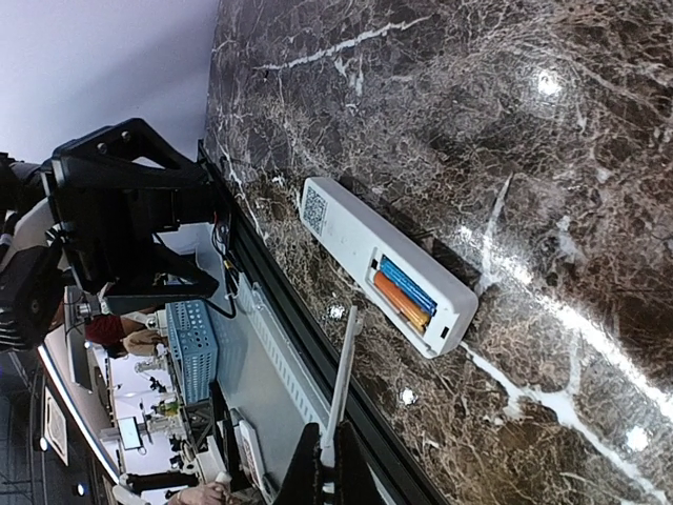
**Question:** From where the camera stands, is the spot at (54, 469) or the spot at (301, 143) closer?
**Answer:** spot at (301, 143)

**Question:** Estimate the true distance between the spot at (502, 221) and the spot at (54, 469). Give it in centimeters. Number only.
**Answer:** 573.0

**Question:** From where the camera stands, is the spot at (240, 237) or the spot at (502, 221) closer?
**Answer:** spot at (502, 221)

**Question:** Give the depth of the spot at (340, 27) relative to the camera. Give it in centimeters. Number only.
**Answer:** 22.4

